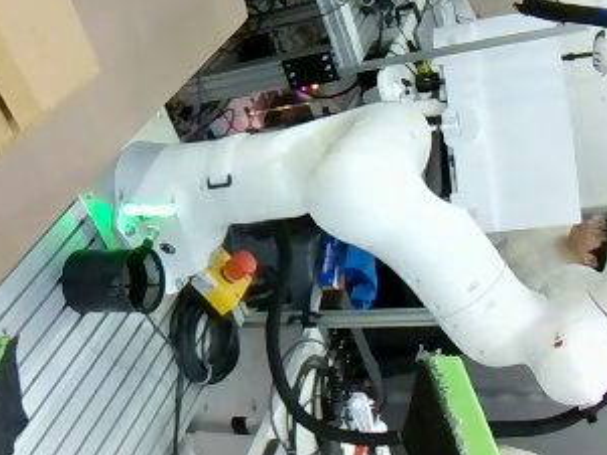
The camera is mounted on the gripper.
Work out how far the point at [277, 411] is from the camera's viewpoint. Give it in centimetres. No need to be exact. Answer: Close to 110 centimeters.
Say how far the point at [1, 190] is from the point at [134, 449]. Give it in centimetres. No need to be exact. Answer: Looks like 49 centimeters.
How far is the point at [285, 343] to the point at [160, 127] in centimetres? No need to be exact. Answer: Just about 42 centimeters.
Is the point at [134, 449] or the point at [1, 190] the nearer one? Answer: the point at [1, 190]
Which lies at the greater depth: the point at [111, 55] or the point at [285, 343]? Answer: That would be the point at [285, 343].
